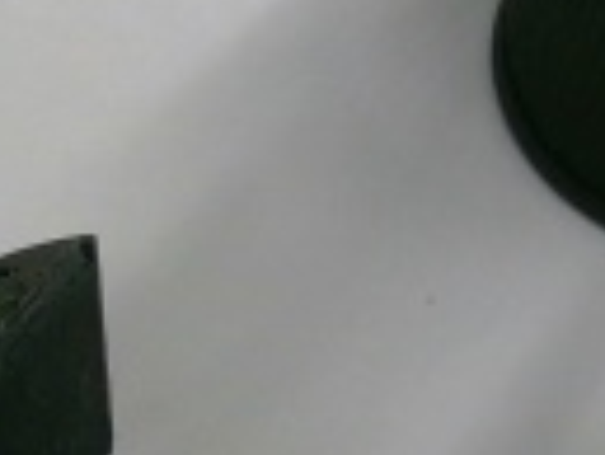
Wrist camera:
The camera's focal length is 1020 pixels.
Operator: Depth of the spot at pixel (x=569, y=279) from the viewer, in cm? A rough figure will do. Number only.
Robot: 18
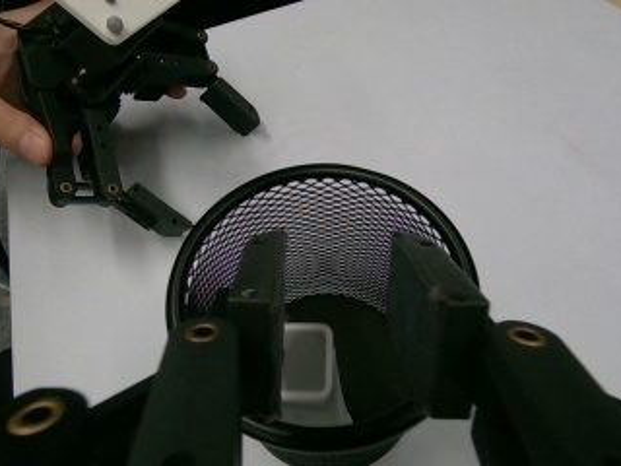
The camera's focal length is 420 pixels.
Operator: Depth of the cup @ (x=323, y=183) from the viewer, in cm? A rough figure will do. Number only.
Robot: 15
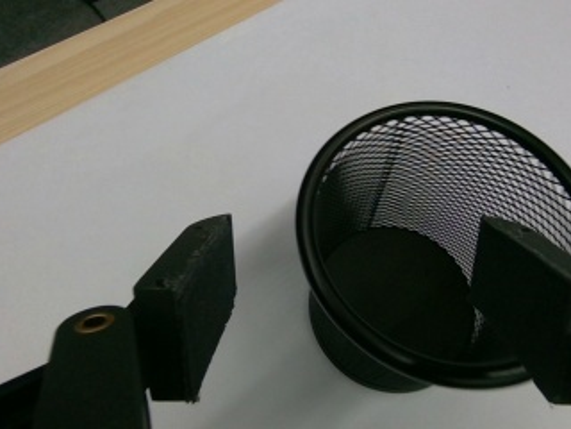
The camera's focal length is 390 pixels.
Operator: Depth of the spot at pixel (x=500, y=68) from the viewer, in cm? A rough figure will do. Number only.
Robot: 27
